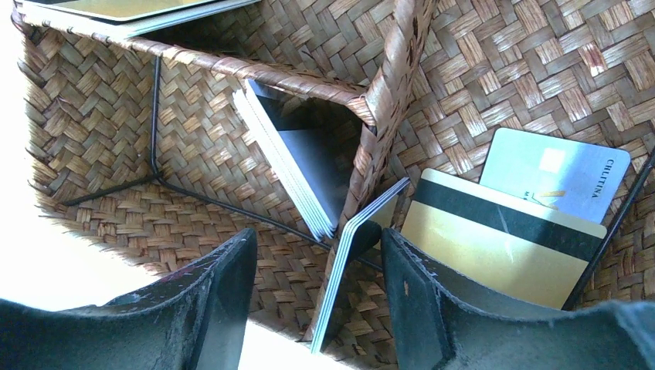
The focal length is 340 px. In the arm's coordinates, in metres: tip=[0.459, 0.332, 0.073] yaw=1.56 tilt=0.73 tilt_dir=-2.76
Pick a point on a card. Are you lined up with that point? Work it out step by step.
Card: at (560, 173)
Going straight down, the gripper lands at: (345, 207)
Gap right in the picture ≈ 0.103 m
Gap up in the picture ≈ 0.027 m
Picture right, in the arm's axes = (cos(yaw), sin(yaw)) = (cos(1.56), sin(1.56)) = (0.011, 1.000)
Picture up, in the arm's axes = (-sin(yaw), cos(yaw)) = (-1.000, 0.011)
Move = gap right · picture right + gap up · picture up = 0.103 · (0.011, 1.000) + 0.027 · (-1.000, 0.011) = (-0.026, 0.103) m
New position = tip + move = (0.459, 0.332) + (-0.026, 0.103) = (0.433, 0.435) m
Length of the move = √((-0.026)² + 0.103²) = 0.106 m
Lined up (within 0.02 m)? 0.106 ≥ 0.02, so no
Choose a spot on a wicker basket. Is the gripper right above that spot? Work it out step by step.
Wicker basket: at (533, 65)
Going straight down, the gripper lands at: (345, 207)
Gap right in the picture ≈ 0.085 m
Gap up in the picture ≈ 0.074 m
Picture right, in the arm's axes = (cos(yaw), sin(yaw)) = (cos(1.56), sin(1.56)) = (0.011, 1.000)
Picture up, in the arm's axes = (-sin(yaw), cos(yaw)) = (-1.000, 0.011)
Move = gap right · picture right + gap up · picture up = 0.085 · (0.011, 1.000) + 0.074 · (-1.000, 0.011) = (-0.073, 0.086) m
New position = tip + move = (0.459, 0.332) + (-0.073, 0.086) = (0.386, 0.418) m
Length of the move = √((-0.073)² + 0.086²) = 0.113 m
Lined up (within 0.02 m)? 0.113 ≥ 0.02, so no
